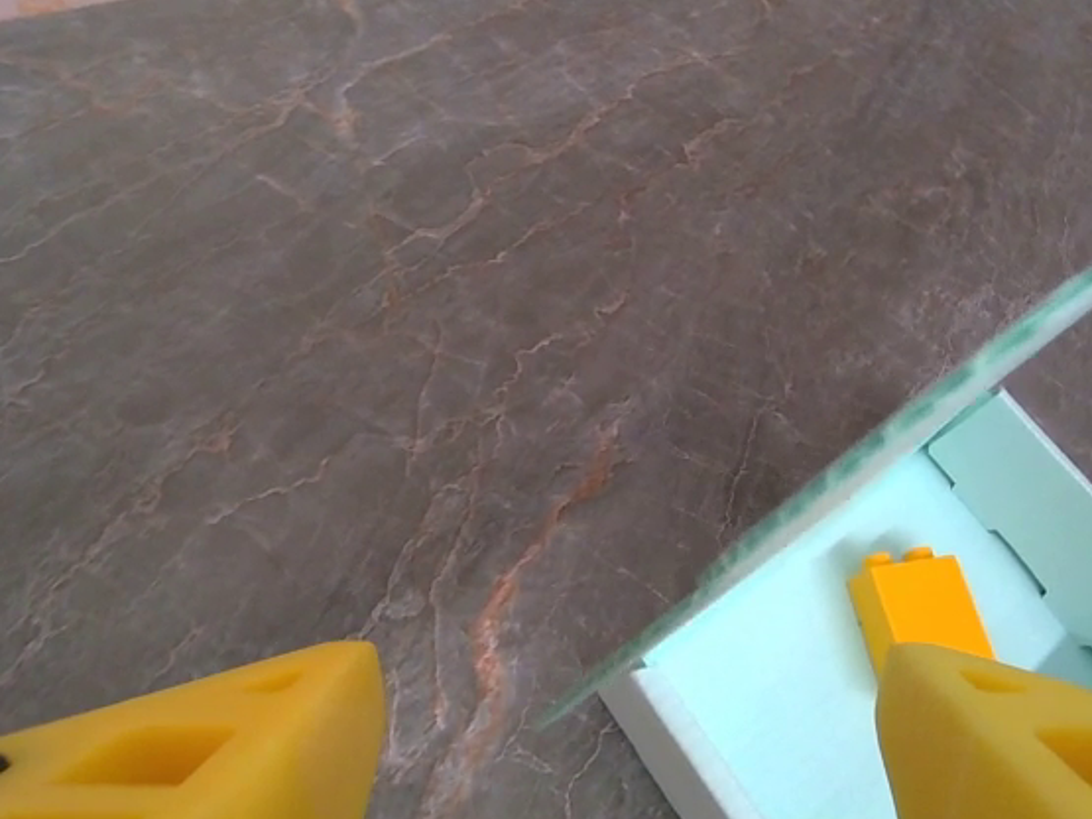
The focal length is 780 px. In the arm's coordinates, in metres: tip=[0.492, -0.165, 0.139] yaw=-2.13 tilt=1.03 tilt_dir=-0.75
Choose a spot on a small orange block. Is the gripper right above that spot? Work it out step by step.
Small orange block: pixel (911, 601)
Going straight down, the gripper lands at: (499, 774)
Error right in the image ≈ 0.117 m
Error up in the image ≈ 0.047 m
Image right, in the arm's axes = (cos(yaw), sin(yaw)) = (cos(-2.13), sin(-2.13)) = (-0.531, -0.848)
Image up, in the arm's axes = (-sin(yaw), cos(yaw)) = (0.848, -0.531)
Move = error right × image right + error up × image up = 0.117 × (-0.531, -0.848) + 0.047 × (0.848, -0.531) = (-0.022, -0.124) m
New position = tip + move = (0.492, -0.165) + (-0.022, -0.124) = (0.470, -0.289) m
Length of the move = √((-0.022)² + (-0.124)²) = 0.126 m
Lined up (within 0.02 m)? 0.126 ≥ 0.02, so no
